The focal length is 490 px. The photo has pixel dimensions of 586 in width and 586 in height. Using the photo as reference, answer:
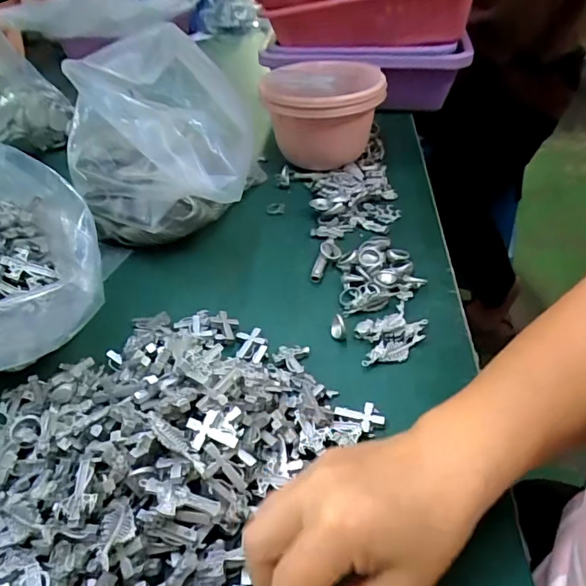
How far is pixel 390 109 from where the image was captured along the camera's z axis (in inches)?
27.87

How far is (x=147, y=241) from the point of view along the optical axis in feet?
1.65

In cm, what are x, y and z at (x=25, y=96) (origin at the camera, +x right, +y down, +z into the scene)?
(-38.2, -28.1, 70.1)

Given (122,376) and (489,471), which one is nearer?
(489,471)

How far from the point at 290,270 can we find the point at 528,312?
107.3 cm

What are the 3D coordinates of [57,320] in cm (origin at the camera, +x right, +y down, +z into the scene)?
(-17.5, 2.0, 36.4)

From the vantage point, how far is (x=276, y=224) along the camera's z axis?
1.798 feet

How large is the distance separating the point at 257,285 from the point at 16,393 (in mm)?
223

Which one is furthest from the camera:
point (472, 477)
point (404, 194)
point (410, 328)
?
point (404, 194)

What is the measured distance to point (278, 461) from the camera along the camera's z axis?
1.042 ft

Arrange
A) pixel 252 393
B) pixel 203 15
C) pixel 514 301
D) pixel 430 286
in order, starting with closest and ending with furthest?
pixel 252 393
pixel 430 286
pixel 203 15
pixel 514 301

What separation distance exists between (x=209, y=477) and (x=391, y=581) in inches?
4.68

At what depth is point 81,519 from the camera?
0.26 meters

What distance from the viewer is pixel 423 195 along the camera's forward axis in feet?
1.85

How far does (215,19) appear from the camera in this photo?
1116 millimetres

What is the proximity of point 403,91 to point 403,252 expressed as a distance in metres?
0.32

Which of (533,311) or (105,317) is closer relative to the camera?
(105,317)

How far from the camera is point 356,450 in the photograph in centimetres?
25.8

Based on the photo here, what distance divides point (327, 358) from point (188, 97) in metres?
0.31

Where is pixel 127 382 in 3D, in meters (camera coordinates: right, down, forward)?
(-0.113, 0.061, 0.337)

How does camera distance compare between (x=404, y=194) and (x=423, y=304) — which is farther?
(x=404, y=194)

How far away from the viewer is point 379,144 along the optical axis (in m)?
0.63

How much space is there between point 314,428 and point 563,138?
196.8 centimetres
